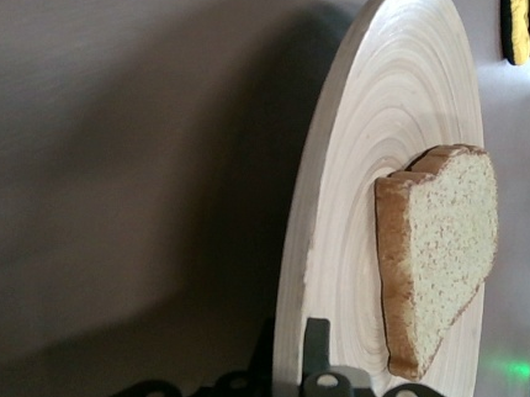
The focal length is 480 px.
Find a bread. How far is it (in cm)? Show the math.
Location: (436, 216)
Edges: (434, 148), (441, 342)
Span in the image = √((441 - 434)² + (342 - 148)²) = 194 px
Actual span ≈ 10.9 cm
Distance = focal length · actual span / span in the image = 480 · 10.9 / 194 = 27.0 cm
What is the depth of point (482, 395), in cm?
63.7
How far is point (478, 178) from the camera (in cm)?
30.3
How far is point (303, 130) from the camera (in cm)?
23.1
